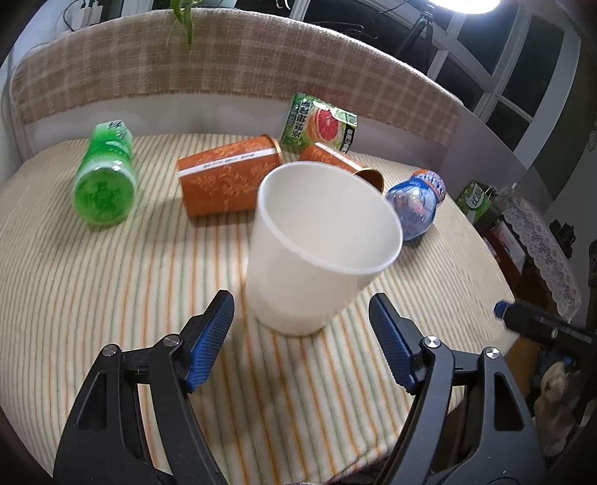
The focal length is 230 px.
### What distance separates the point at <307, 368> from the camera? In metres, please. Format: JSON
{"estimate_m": 0.139}

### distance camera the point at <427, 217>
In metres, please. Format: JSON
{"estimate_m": 0.219}

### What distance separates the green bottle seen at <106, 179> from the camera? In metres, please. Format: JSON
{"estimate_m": 0.131}

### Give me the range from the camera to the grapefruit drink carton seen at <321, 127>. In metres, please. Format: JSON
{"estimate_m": 0.279}

